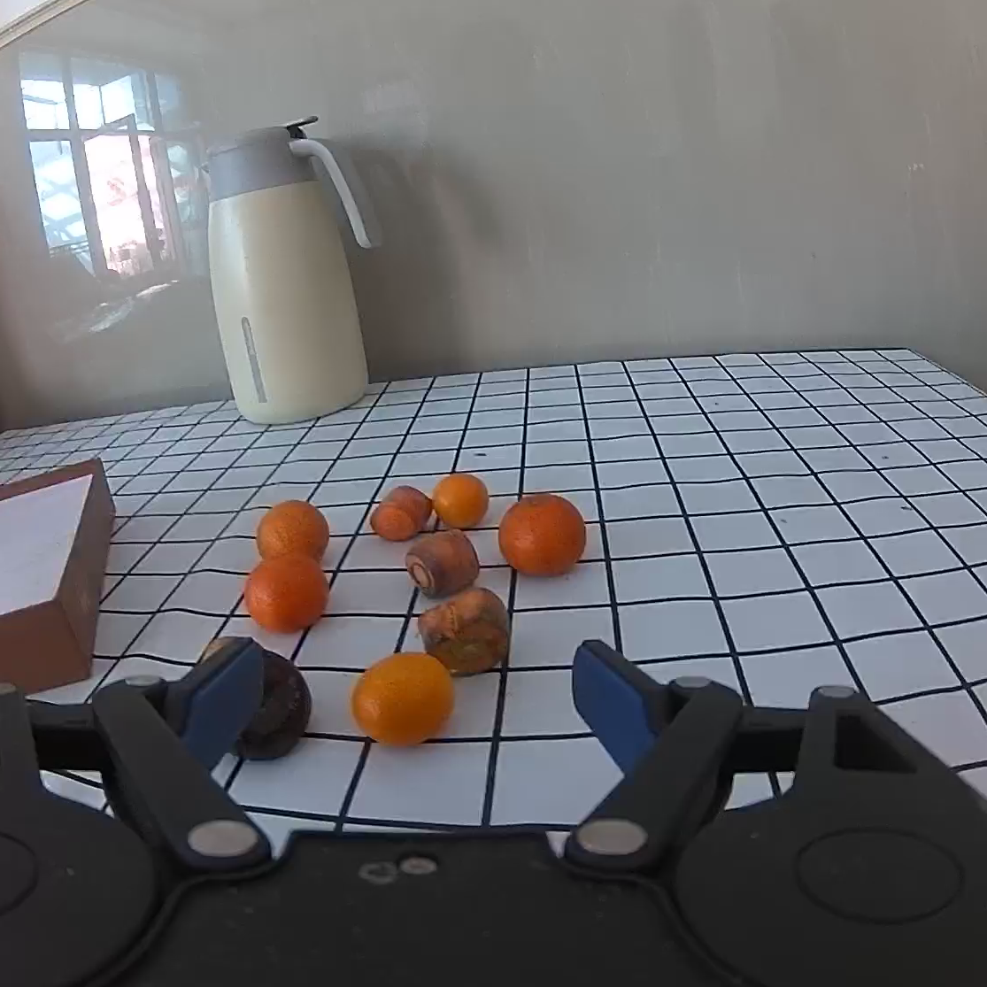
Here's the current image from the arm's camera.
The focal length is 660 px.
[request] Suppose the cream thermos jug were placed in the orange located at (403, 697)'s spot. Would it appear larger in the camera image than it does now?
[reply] yes
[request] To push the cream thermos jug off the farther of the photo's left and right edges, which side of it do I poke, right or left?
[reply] left
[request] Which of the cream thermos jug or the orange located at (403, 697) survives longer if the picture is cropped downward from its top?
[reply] the orange
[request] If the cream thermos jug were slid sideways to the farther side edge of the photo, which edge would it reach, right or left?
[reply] right
